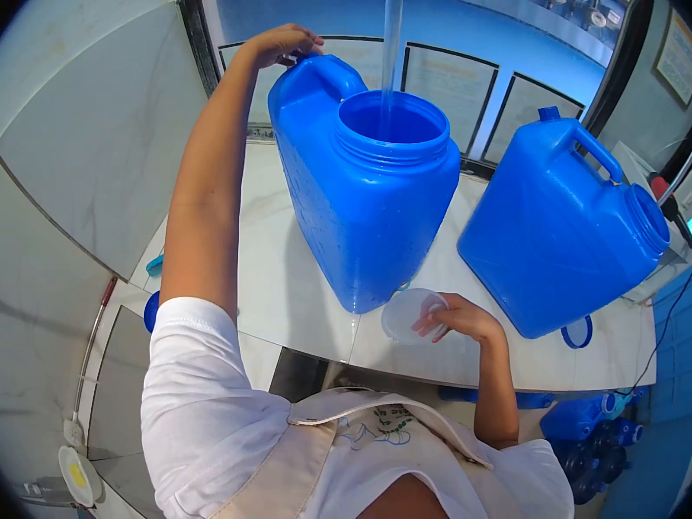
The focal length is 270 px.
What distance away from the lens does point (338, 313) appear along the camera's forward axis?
0.57 m

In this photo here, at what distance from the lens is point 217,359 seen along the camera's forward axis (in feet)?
0.51

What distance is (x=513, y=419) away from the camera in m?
0.29

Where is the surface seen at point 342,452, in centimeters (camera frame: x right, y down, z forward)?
(-0.5, 16.6, 18.6)

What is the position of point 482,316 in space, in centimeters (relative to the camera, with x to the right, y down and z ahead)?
(20.1, 8.4, 35.2)

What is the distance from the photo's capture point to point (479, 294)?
1.872ft

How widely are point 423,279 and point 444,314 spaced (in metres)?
0.23

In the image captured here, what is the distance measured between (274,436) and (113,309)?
29.39 inches

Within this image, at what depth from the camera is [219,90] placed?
0.735 ft

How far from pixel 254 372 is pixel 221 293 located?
1.308 feet

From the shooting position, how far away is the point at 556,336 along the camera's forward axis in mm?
498

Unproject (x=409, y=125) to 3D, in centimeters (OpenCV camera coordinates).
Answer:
(7.1, -15.0, 26.6)

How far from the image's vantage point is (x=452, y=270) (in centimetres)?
60.9

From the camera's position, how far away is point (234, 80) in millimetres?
228

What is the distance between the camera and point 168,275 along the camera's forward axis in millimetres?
175
